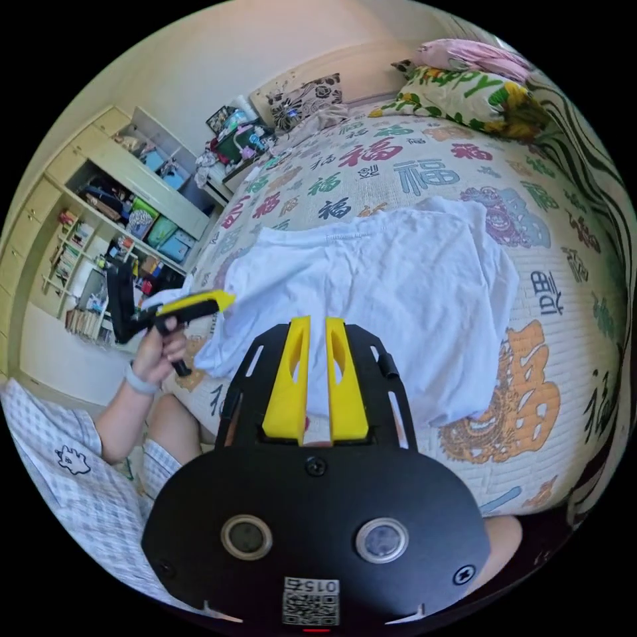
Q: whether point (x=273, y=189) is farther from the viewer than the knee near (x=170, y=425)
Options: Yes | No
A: Yes
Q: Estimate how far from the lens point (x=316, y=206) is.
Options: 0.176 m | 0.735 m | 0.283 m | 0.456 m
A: 0.456 m
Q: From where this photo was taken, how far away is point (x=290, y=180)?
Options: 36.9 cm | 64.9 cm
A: 64.9 cm
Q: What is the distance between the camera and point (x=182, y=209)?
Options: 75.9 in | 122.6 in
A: 75.9 in
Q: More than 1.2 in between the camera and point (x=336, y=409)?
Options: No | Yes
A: Yes
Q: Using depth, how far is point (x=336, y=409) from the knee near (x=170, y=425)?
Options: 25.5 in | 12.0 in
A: 25.5 in
